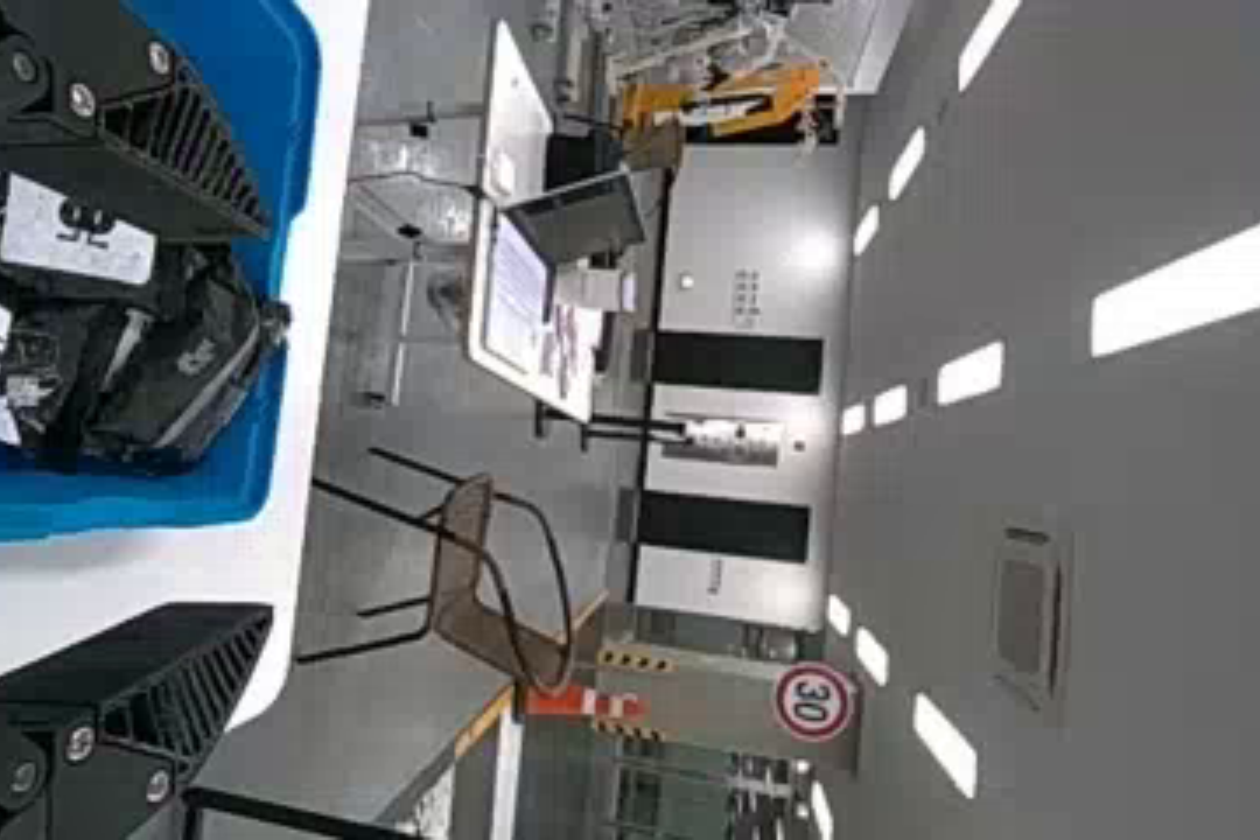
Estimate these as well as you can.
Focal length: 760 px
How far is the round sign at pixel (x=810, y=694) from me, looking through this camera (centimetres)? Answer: 453.1 centimetres
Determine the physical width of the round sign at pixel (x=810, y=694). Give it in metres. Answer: 0.434 metres
